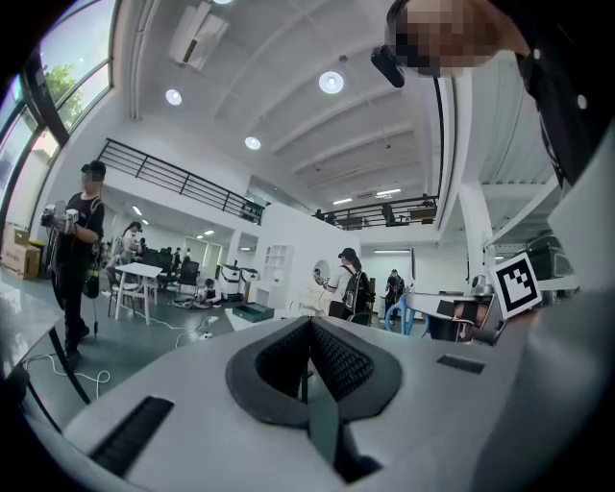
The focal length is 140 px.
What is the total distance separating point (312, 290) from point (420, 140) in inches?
228.17

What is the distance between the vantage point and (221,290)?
3.159 m

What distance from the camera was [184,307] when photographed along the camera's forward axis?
7.587 ft

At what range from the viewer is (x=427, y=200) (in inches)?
156.18

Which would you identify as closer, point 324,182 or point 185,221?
point 185,221

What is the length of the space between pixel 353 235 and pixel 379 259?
2602 millimetres

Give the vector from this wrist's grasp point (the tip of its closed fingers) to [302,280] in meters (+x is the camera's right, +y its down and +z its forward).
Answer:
(-0.152, 0.855, 3.486)

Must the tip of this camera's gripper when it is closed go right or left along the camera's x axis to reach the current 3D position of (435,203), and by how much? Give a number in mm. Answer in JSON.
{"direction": "right", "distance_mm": 3641}

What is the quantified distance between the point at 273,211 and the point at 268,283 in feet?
8.503

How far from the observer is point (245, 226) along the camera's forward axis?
4.928 metres

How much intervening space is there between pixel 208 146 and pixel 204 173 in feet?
3.464

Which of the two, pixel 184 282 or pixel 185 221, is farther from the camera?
pixel 185 221

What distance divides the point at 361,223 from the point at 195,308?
5.222 m

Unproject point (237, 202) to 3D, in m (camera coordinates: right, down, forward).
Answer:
(-2.569, -1.544, 4.906)

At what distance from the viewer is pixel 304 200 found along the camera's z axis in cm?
747.2

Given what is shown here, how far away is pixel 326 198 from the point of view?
8.628m

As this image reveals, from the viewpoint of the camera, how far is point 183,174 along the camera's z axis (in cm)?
341.1

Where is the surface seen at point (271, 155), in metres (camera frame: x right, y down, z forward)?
(-1.656, -4.059, 5.884)

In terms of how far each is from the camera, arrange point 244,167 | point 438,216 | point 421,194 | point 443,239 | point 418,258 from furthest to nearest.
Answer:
point 421,194 → point 244,167 → point 418,258 → point 443,239 → point 438,216

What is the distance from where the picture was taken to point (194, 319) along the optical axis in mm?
2011

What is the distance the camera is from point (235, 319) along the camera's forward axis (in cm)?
93.4

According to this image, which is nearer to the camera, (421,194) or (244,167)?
(244,167)

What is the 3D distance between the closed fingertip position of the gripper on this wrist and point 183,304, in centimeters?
362.0

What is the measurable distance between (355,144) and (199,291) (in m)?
7.313

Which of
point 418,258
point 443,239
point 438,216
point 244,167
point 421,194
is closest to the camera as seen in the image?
point 438,216

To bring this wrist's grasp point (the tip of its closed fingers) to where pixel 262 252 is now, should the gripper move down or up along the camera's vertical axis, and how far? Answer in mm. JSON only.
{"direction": "down", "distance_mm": 224}

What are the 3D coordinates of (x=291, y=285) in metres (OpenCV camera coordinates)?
(-0.434, 1.113, 3.765)
